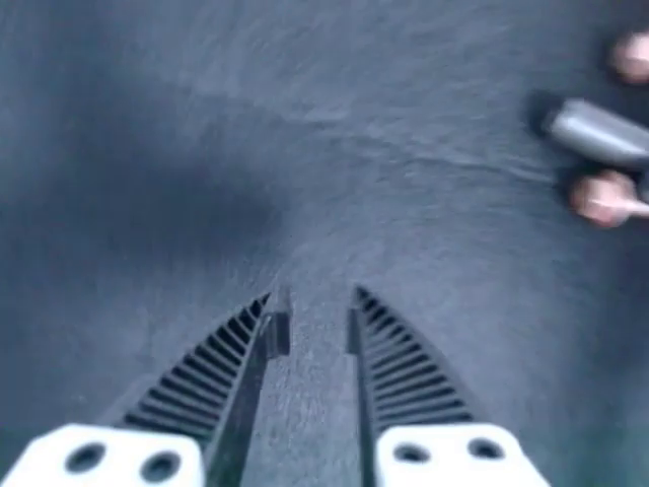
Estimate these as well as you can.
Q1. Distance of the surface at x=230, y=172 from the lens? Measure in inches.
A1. It's roughly 7.0 inches from the lens.

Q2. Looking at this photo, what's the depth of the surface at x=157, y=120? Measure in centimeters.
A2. Maybe 18.0 centimeters.

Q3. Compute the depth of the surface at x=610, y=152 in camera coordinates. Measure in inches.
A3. The depth is 6.5 inches.

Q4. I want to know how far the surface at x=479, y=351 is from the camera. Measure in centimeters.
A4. 16.7 centimeters from the camera.

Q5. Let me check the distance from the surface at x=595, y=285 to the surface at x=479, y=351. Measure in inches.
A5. That's roughly 2.0 inches.

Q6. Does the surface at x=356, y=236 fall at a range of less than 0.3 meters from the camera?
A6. yes

